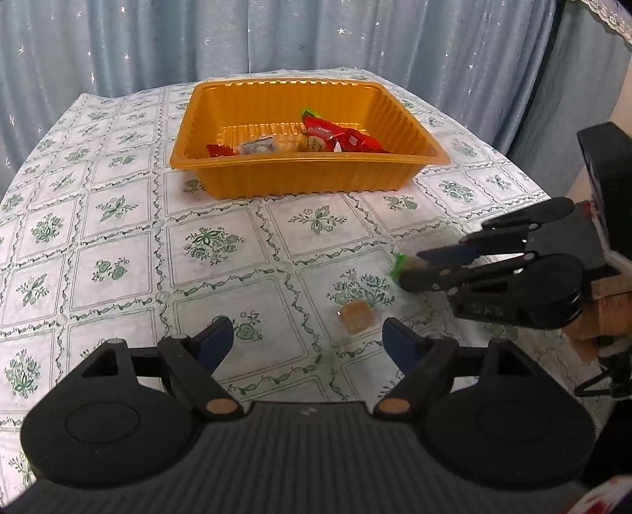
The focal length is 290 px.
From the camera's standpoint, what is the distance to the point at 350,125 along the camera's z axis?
1.363ft

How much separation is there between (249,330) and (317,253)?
3.59 inches

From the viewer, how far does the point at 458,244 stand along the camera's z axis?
214 millimetres

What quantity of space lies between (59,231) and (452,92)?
1312 mm

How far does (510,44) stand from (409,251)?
1242mm

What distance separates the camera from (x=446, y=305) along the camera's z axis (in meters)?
0.226

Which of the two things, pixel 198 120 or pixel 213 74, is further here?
pixel 213 74

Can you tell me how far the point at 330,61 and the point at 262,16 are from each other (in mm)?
234

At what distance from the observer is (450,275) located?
0.606 ft

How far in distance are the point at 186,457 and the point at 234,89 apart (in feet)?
1.350

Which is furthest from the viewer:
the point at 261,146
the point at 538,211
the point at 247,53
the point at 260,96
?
the point at 247,53

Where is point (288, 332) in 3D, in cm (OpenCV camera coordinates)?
(-1.4, 5.8, 20.4)

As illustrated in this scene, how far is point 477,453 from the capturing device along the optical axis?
0.039 meters

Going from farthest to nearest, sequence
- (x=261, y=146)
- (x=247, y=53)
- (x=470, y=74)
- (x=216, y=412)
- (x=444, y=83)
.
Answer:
(x=470, y=74)
(x=444, y=83)
(x=247, y=53)
(x=261, y=146)
(x=216, y=412)

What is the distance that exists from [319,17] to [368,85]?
0.428 m

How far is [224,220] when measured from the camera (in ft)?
0.890

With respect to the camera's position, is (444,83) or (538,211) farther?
(444,83)

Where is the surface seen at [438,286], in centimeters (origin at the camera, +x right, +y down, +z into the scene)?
(9.4, 2.6, 19.5)

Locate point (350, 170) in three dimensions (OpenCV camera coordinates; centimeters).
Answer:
(4.1, -7.6, 27.5)

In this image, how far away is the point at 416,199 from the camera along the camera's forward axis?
0.320m

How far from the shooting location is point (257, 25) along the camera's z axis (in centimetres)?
55.1

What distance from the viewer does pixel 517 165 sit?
1085 millimetres

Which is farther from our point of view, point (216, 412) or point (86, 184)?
point (86, 184)
